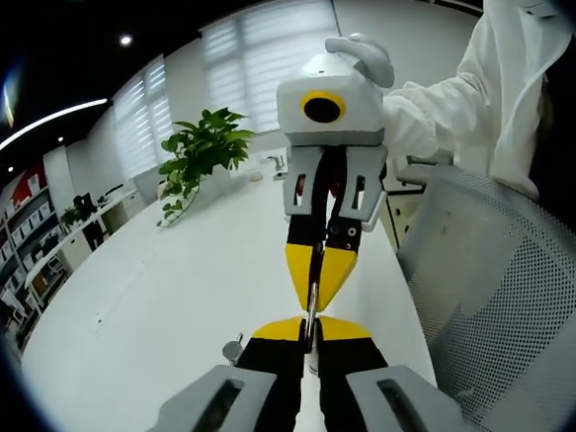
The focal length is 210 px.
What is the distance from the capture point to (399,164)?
5.729 feet

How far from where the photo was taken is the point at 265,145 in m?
2.300

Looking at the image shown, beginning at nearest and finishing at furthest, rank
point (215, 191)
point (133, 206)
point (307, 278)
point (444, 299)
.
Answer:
point (307, 278), point (444, 299), point (215, 191), point (133, 206)

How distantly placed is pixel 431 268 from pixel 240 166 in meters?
1.329

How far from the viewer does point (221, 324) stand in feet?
0.833

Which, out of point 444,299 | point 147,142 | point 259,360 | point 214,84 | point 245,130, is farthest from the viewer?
point 147,142

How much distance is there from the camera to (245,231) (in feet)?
1.623

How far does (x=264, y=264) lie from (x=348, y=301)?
0.548 feet

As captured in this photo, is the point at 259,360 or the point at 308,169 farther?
the point at 308,169

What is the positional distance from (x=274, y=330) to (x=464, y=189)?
26.0cm

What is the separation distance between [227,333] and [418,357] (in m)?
0.234

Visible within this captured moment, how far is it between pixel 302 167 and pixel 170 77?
3.215 meters

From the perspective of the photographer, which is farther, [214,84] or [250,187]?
[214,84]

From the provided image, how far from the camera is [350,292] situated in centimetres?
26.2

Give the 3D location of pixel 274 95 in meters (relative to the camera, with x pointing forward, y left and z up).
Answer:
(2.050, 0.178, 1.340)

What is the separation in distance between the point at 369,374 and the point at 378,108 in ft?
0.470

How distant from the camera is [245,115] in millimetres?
2198

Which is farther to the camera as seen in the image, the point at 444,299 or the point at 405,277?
the point at 405,277

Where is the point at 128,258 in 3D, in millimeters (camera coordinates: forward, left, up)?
(509, 506, -123)

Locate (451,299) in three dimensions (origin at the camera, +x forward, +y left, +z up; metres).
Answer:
(0.189, -0.204, -0.103)

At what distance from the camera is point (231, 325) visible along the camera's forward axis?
0.819 feet

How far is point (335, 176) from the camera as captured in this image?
6.86 inches

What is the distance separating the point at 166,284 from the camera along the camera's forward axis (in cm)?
36.2
